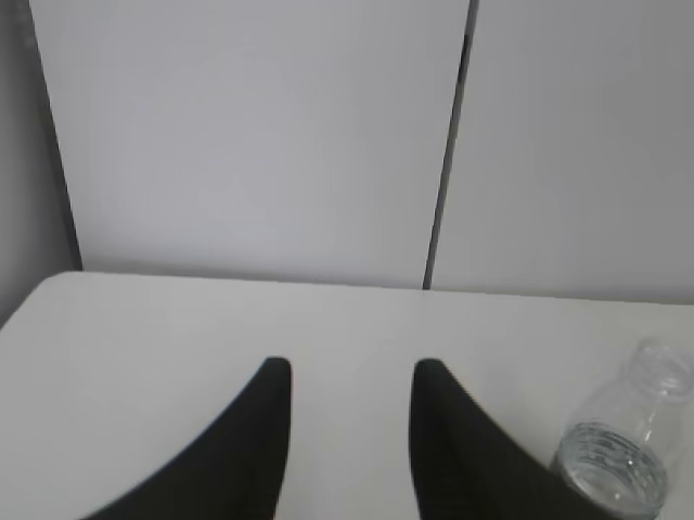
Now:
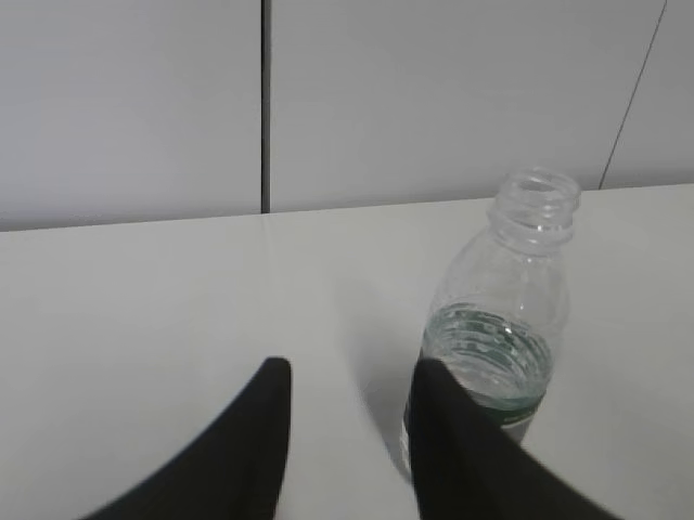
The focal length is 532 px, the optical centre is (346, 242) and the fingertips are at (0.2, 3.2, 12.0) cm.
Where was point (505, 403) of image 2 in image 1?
[623, 512]
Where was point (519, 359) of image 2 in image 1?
[641, 479]
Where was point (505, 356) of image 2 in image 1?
[629, 475]
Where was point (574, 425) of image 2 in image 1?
out of view
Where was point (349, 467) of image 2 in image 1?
out of view
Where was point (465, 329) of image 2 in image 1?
[596, 443]
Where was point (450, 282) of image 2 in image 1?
[587, 406]
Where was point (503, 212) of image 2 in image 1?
[636, 374]
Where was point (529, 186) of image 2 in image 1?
[658, 362]
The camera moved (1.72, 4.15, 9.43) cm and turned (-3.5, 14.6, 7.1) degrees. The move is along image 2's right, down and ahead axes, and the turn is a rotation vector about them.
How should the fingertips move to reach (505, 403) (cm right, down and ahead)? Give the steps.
Same point in image 1: (623, 512)
Lens distortion: small
Corrected for the turn = (623, 512) rotated by (3.5, -14.6, -7.1) degrees = (488, 425)
Parallax in y = 425 − 403 = 22 px
Pixels from centre = 425 − 242 = 183 px
Depth = (focal length × move down − pixels from centre × move ahead) / parallax = (532 × 4.15 − 183 × 9.43) / 22 = (2207.8 − 1725.69) / 22 = 482.11 / 22 = 21.9 cm
Right of the camera = (x − centre x) × depth / focal length = (505 − 346) × 21.9 / 532 = 6.5 cm
Down from the camera = (y − centre y) × depth / focal length = (403 − 242) × 21.9 / 532 = 6.6 cm
Offset = (right, down, depth) − fingertips = (6.5, 6.6, 21.9) − (0.2, 3.2, 12.0) = (6.3, 3.4, 9.9) cm
Between the fingers? no
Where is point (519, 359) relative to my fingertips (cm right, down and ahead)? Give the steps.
Same point in image 1: (641, 479)
Lens distortion: small
Corrected for the turn = (641, 479) rotated by (3.5, -14.6, -7.1) degrees = (500, 394)
Parallax in y = 394 − 359 = 35 px
Pixels from centre = 394 − 242 = 152 px
Depth = (focal length × move down − pixels from centre × move ahead) / parallax = (532 × 4.15 − 152 × 9.43) / 35 = (2207.8 − 1433.36) / 35 = 774.44 / 35 = 22.1 cm
Right of the camera = (x − centre x) × depth / focal length = (519 − 346) × 22.1 / 532 = 7.2 cm
Down from the camera = (y − centre y) × depth / focal length = (359 − 242) × 22.1 / 532 = 4.9 cm
Offset = (right, down, depth) − fingertips = (7.2, 4.9, 22.1) − (0.2, 3.2, 12.0) = (7.0, 1.7, 10.1) cm
Between the fingers? no
